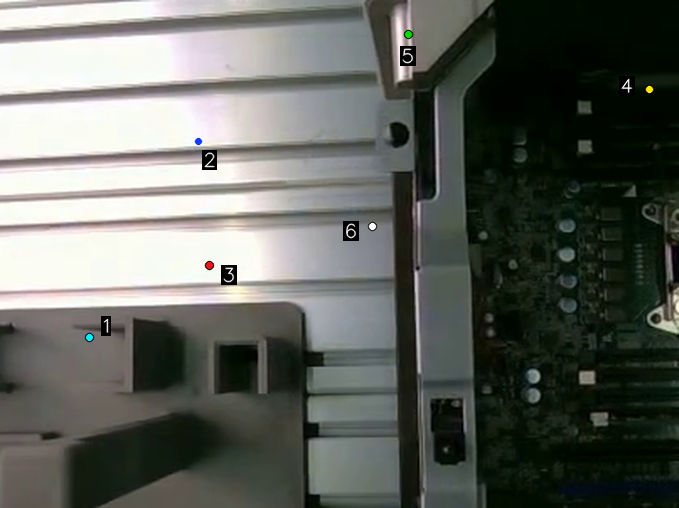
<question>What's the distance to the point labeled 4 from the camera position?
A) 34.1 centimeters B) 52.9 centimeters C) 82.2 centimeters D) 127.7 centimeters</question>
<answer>A)</answer>
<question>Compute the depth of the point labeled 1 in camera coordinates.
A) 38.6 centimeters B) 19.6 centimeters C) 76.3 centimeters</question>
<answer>A)</answer>
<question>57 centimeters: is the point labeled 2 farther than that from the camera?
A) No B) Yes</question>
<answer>A)</answer>
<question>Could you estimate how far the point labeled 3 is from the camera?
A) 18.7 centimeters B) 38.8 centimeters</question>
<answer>B)</answer>
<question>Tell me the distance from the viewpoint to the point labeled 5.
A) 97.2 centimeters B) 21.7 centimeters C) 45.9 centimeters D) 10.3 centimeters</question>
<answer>B)</answer>
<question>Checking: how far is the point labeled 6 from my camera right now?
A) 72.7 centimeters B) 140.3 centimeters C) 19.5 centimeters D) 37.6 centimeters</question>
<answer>D)</answer>
